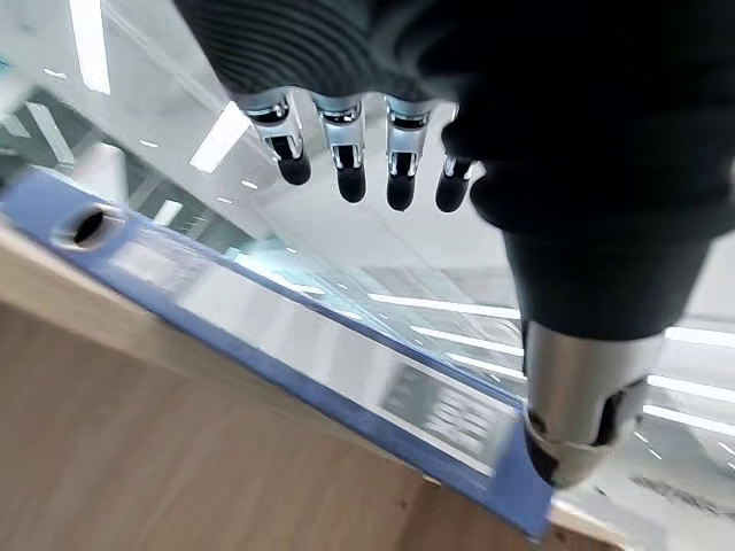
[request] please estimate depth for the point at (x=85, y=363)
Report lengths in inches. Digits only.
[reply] 5.4
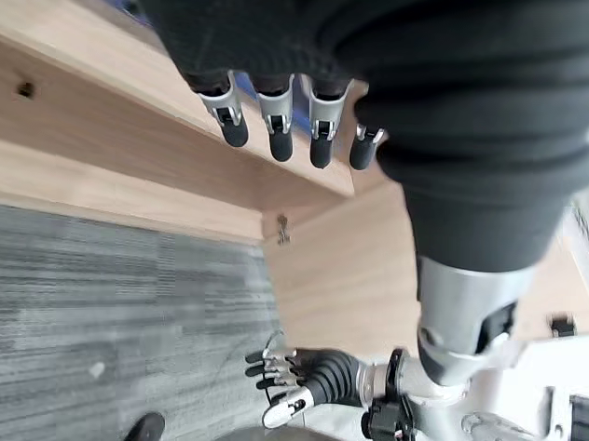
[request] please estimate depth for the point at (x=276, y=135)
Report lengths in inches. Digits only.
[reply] 7.2
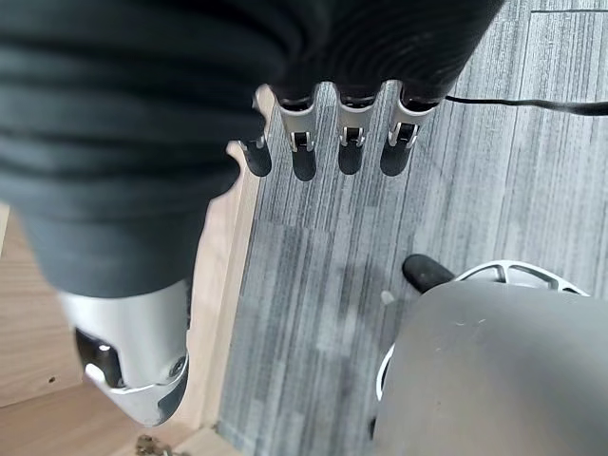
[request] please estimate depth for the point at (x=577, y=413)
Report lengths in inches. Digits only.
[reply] 4.1
